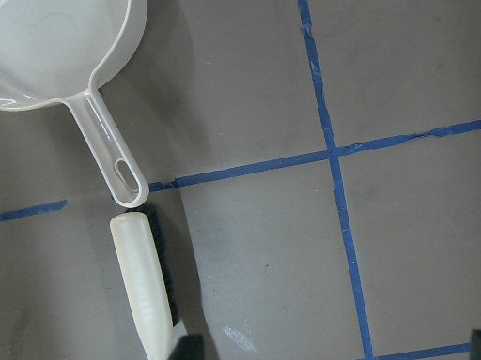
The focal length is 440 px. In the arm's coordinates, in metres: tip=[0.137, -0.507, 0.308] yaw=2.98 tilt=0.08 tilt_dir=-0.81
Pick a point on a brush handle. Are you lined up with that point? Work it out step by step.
Brush handle: at (131, 232)
Where the gripper would land: (332, 219)
Error right in the picture ≈ -0.201 m
Error up in the picture ≈ -0.003 m
Picture right, in the arm's axes = (cos(yaw), sin(yaw)) = (cos(2.98), sin(2.98)) = (-0.987, 0.161)
Picture up, in the arm's axes = (-sin(yaw), cos(yaw)) = (-0.161, -0.987)
Move = error right * picture right + error up * picture up = -0.201 * (-0.987, 0.161) + (-0.003) * (-0.161, -0.987) = (0.199, -0.029) m
Goal = tip + move = (0.137, -0.507) + (0.199, -0.029) = (0.336, -0.536) m
Length of the move = sqrt(0.199^2 + (-0.029)^2) = 0.201 m
Lined up (within 0.02 m)? 0.201 >= 0.02, so no
